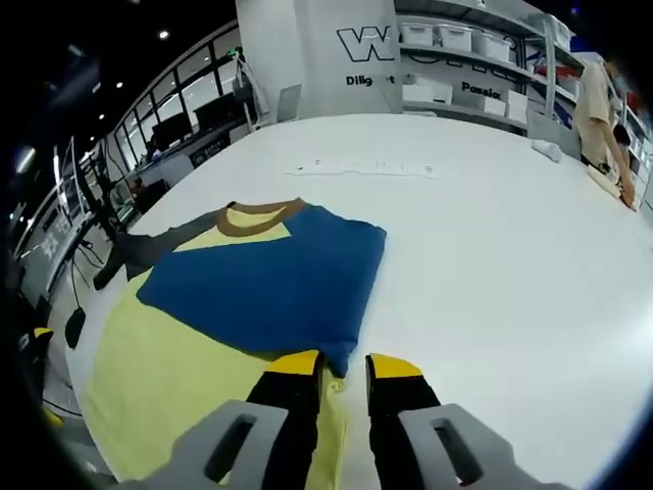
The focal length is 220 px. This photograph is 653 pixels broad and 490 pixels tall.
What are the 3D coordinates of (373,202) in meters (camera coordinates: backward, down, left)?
(-0.260, -0.066, -0.044)

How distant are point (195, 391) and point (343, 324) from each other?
136mm

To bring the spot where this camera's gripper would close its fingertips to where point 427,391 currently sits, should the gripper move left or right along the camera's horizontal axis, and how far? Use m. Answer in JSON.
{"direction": "right", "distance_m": 0.024}

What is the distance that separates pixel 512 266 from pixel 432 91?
200.0 cm

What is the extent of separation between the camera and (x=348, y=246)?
0.672 feet

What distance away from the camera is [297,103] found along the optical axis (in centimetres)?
155.5

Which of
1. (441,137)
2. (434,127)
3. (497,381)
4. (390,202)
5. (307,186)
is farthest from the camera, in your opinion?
(434,127)

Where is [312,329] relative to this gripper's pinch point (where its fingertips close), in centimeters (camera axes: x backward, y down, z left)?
(-2.2, -0.2, 3.0)

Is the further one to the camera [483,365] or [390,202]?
[390,202]

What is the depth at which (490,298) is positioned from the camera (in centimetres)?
14.6

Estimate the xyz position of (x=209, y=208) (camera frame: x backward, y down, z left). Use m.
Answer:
(-0.326, -0.083, 0.229)

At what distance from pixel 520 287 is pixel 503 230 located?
0.083 m

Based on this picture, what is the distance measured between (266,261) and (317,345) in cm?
10.3

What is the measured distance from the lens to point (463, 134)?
0.483 m

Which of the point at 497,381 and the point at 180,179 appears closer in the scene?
the point at 497,381

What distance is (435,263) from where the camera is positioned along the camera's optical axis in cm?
18.2

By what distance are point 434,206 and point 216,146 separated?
88.70 inches

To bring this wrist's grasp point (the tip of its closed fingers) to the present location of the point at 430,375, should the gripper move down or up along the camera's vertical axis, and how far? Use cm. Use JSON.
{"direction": "down", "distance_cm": 2.4}

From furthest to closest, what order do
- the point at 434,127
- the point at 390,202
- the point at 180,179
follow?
1. the point at 180,179
2. the point at 434,127
3. the point at 390,202

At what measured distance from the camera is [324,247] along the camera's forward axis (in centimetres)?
20.9

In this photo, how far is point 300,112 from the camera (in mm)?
1606

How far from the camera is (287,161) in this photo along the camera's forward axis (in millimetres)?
414

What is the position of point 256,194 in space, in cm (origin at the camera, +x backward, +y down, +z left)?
(-32.5, -10.0, 13.4)

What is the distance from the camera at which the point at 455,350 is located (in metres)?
0.125

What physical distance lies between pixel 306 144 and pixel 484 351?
543 millimetres

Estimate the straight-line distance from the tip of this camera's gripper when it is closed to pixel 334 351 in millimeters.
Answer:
19
